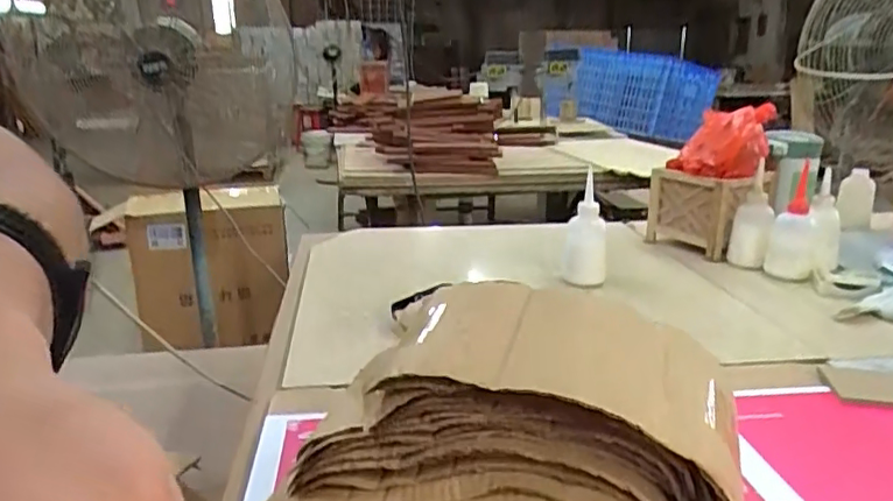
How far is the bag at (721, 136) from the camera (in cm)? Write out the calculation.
Opposite edges: (666, 163), (768, 150)
Real span ≈ 16.9 cm
Span in the image = √((768 - 666)² + (163 - 150)²) = 103 px
Focal length ≈ 650 px
Depth = focal length × real span / span in the image = 650 × 16.9 / 103 = 106.7 cm
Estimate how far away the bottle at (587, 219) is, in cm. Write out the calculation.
Opposite edges: (588, 167), (587, 287)
Real span ≈ 17.7 cm
Span in the image = √((588 - 587)² + (287 - 167)²) = 120 px
Depth = focal length × real span / span in the image = 650 × 17.7 / 120 = 95.9 cm
